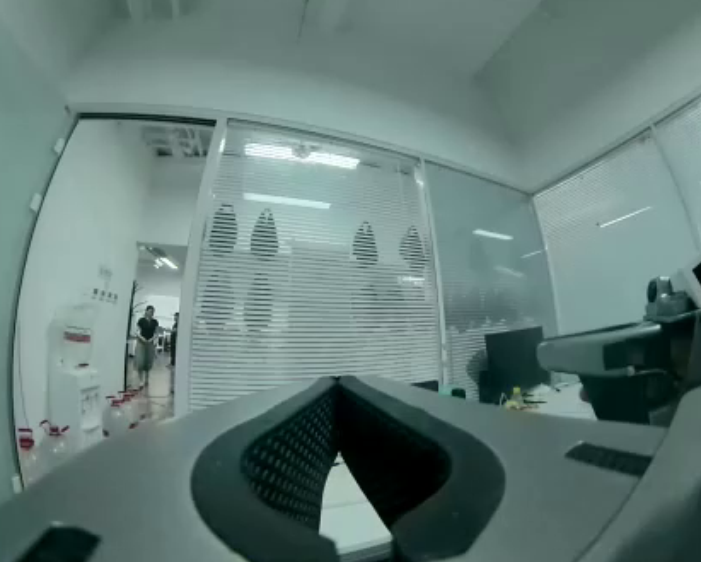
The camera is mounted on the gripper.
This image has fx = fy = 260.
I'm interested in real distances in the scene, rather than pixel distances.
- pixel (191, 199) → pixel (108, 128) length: 1.32 metres
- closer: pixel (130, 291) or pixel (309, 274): pixel (309, 274)
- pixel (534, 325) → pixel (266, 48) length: 2.70 metres
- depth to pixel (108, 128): 1.36 metres
